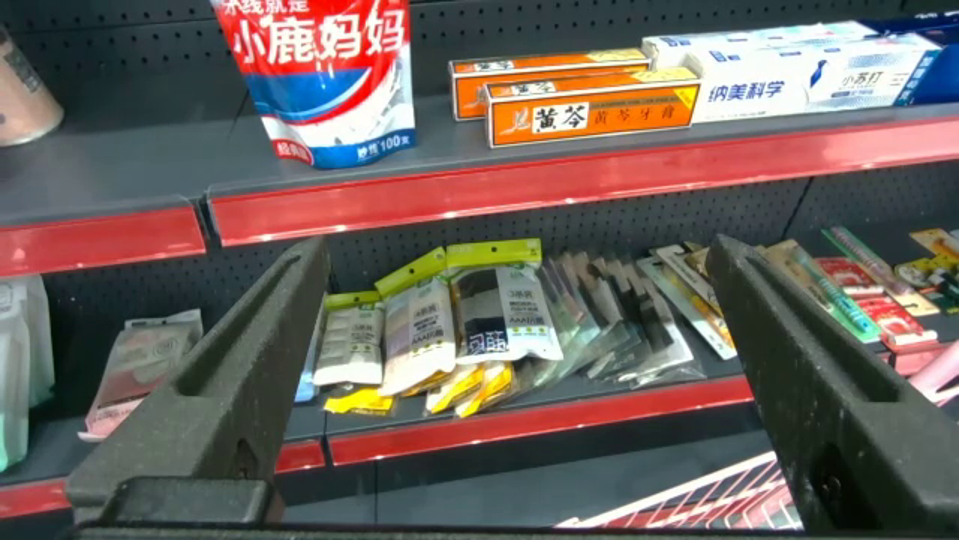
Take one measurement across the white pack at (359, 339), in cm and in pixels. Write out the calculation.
Actual size: about 8.6 cm
Endpoints: (322, 339), (381, 339)
Apparent size = 381 - 322 = 59 px
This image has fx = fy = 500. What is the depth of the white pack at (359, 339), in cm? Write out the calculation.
Depth = focal length * actual size / apparent size = 500 * 8.6 / 59 = 72.9 cm
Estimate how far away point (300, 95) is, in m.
0.375
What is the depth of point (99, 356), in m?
0.786
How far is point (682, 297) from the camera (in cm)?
80.5
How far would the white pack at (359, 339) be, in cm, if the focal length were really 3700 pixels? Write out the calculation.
Depth = focal length * actual size / apparent size = 3700 * 8.6 / 59 = 539.3 cm
